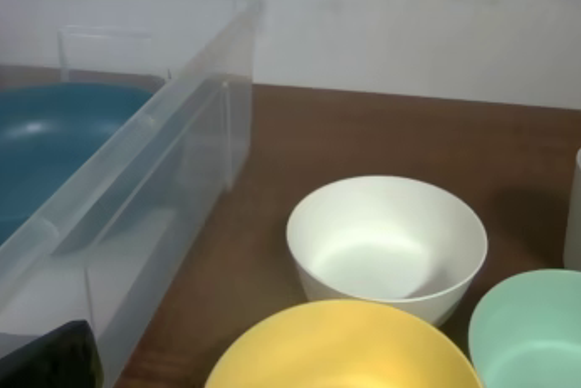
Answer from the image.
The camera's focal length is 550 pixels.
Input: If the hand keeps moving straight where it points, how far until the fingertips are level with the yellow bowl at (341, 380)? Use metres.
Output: The yellow bowl at (341, 380): 0.133 meters.
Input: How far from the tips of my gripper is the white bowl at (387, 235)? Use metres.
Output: Roughly 0.287 meters.
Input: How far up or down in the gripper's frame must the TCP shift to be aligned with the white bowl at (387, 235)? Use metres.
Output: Shift 0.141 meters down.
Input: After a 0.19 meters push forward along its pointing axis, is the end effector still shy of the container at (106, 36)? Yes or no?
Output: yes
